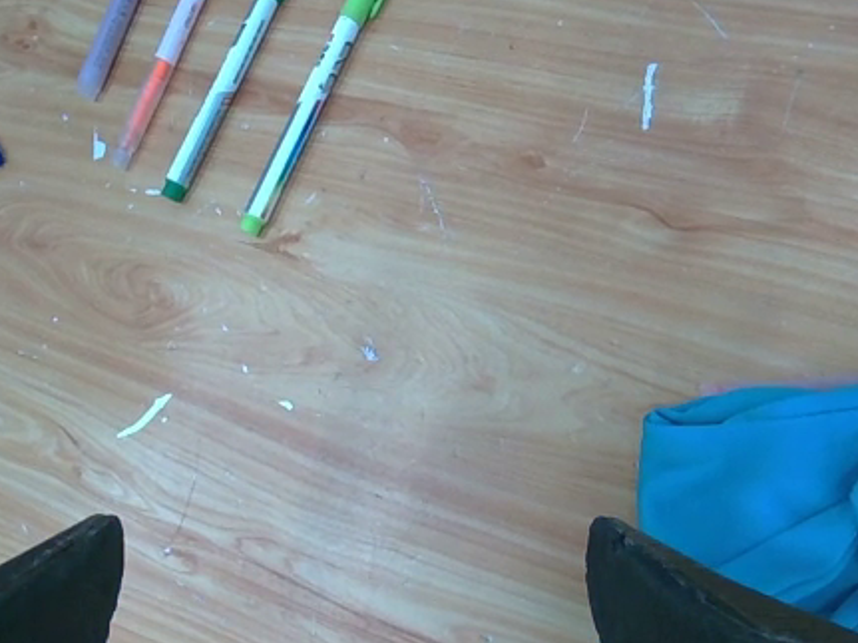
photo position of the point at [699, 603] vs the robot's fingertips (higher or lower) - Lower.
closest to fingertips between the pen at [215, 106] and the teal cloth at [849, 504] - The teal cloth.
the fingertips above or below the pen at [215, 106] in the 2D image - Below.
